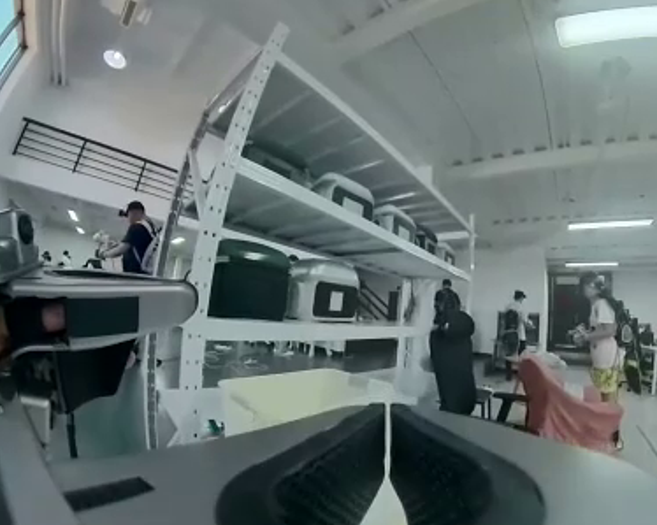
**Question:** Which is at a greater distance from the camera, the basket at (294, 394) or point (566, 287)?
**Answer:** point (566, 287)

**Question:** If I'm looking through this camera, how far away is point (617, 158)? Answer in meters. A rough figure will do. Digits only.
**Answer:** 1.47

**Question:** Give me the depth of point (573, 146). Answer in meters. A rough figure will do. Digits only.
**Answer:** 1.79

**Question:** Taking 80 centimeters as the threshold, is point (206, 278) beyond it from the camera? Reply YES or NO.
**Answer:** NO.

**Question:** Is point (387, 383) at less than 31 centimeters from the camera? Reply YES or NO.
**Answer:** NO.

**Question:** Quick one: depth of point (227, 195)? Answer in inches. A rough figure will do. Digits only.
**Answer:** 26

